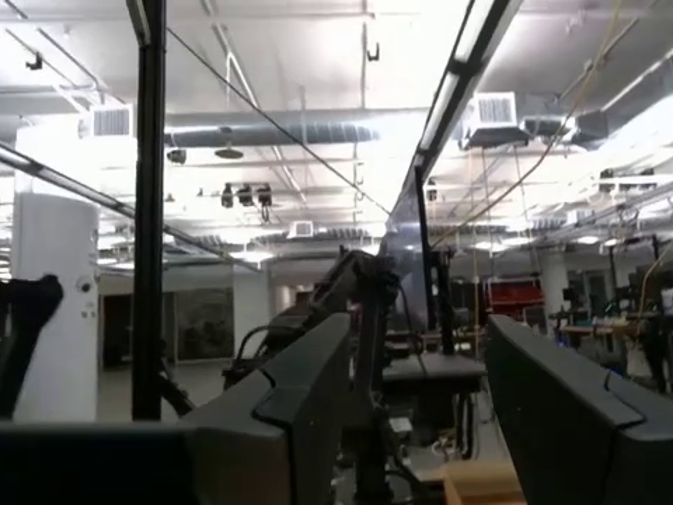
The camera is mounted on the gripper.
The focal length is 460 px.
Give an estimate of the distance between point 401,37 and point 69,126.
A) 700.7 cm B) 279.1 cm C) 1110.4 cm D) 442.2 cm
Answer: B) 279.1 cm
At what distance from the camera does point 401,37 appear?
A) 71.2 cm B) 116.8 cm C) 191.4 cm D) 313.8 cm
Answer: D) 313.8 cm
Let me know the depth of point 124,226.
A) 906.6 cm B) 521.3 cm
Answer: B) 521.3 cm
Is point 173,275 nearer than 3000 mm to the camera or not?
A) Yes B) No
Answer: B) No
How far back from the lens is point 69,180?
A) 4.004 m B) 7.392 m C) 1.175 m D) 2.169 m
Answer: A) 4.004 m
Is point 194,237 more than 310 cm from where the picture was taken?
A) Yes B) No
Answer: A) Yes
